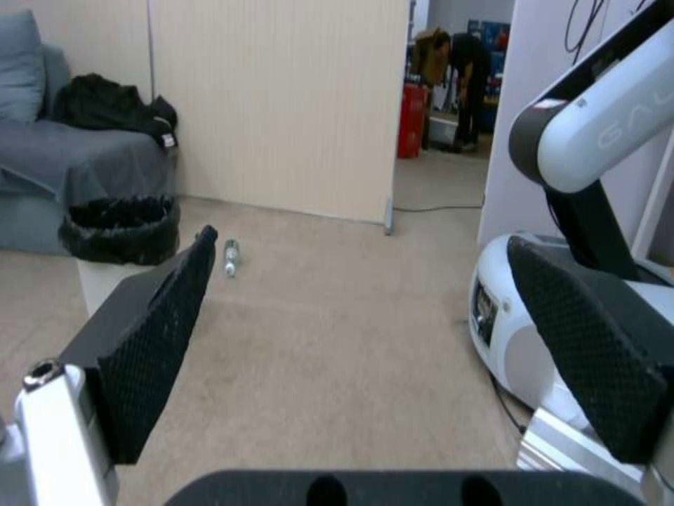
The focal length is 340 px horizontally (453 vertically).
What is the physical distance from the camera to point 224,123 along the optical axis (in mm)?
1773

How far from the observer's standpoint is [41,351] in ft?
2.73

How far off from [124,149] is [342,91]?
971 mm

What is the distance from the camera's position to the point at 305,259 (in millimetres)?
1369

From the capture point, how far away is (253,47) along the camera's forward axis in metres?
1.67

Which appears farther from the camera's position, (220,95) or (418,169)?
(418,169)

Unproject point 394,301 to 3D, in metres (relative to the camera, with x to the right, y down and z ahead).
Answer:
(0.187, 0.120, 1.165)

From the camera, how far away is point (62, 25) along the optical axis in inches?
68.06

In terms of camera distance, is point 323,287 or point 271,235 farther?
point 271,235

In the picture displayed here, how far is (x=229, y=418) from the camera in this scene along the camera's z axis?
708 mm

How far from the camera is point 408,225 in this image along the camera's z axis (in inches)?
72.19

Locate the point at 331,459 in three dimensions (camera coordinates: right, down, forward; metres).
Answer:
(-0.015, 0.291, 0.651)

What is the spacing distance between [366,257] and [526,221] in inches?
32.40

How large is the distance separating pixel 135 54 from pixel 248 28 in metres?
0.60

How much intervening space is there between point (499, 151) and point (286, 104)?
1031 mm

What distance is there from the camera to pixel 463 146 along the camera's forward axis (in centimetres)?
436.3
